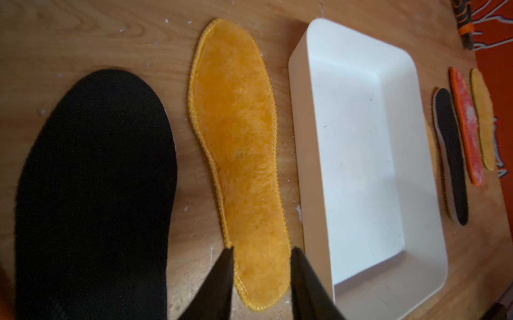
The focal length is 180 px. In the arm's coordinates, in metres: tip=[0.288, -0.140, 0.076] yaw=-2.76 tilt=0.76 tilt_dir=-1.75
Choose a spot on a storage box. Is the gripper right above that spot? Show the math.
Storage box: pixel (374, 244)
Spot straight below the gripper: (227, 231)
Offset right in the image ≈ 0.189 m
Offset up in the image ≈ -0.034 m
Image right, in the arm's axes = (cos(yaw), sin(yaw)) = (cos(-2.76), sin(-2.76)) = (-0.928, -0.372)
Image up, in the arm's axes = (-sin(yaw), cos(yaw)) = (0.372, -0.928)
Move = offset right × image right + offset up × image up = 0.189 × (-0.928, -0.372) + (-0.034) × (0.372, -0.928) = (-0.188, -0.039) m
Target = tip + move = (0.288, -0.140) + (-0.188, -0.039) = (0.100, -0.179) m
Length of the move = √((-0.188)² + (-0.039)²) = 0.192 m
Lined up (within 0.02 m)? 0.192 ≥ 0.02, so no
